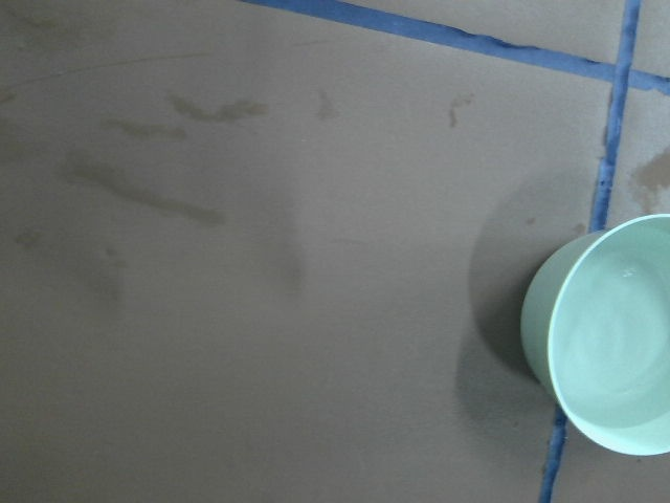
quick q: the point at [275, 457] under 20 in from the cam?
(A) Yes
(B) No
A
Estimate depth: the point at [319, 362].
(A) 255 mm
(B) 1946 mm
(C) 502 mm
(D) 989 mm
A
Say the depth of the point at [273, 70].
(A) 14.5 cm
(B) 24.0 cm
B
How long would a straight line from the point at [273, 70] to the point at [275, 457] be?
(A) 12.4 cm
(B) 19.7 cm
B
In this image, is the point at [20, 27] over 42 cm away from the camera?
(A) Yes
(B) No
B
